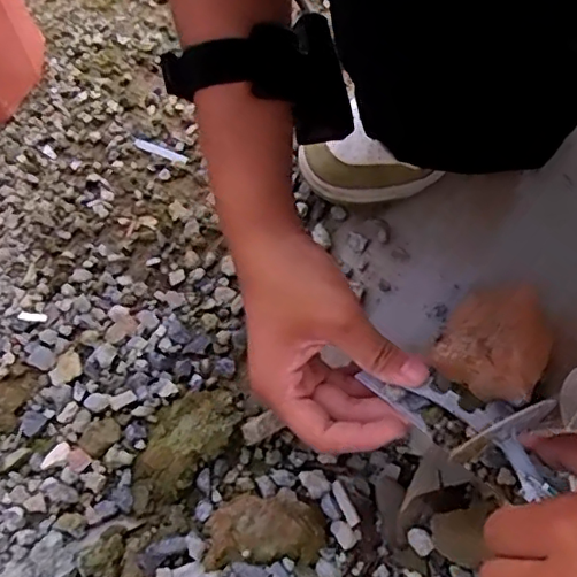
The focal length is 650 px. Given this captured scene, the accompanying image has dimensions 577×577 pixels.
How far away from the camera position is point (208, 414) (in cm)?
43.2

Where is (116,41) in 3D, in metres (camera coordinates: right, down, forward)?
(-0.168, -0.240, 0.648)

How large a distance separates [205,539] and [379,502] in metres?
0.111

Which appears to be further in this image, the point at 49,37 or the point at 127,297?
the point at 49,37

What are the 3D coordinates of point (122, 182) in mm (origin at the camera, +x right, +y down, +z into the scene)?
(-142, -91, 562)

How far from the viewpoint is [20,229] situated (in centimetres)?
54.1

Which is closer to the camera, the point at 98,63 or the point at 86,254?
the point at 86,254

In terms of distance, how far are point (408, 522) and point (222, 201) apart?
0.746 feet

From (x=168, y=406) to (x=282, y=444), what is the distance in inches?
3.53

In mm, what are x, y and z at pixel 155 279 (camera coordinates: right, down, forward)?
(-105, -7, 516)

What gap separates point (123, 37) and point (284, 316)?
1.439 feet

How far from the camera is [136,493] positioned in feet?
1.382

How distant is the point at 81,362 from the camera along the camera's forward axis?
480mm

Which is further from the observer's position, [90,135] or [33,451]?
[90,135]

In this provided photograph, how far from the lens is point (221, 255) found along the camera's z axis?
523mm

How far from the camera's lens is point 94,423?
1.481 ft

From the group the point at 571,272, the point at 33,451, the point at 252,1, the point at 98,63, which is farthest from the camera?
the point at 98,63

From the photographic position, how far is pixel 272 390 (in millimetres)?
332

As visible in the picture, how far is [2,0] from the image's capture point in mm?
553

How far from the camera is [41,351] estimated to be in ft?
1.599

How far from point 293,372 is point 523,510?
0.125 metres

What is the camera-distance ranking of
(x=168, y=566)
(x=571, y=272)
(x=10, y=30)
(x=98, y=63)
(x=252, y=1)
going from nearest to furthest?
1. (x=252, y=1)
2. (x=168, y=566)
3. (x=571, y=272)
4. (x=10, y=30)
5. (x=98, y=63)

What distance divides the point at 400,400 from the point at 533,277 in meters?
0.203
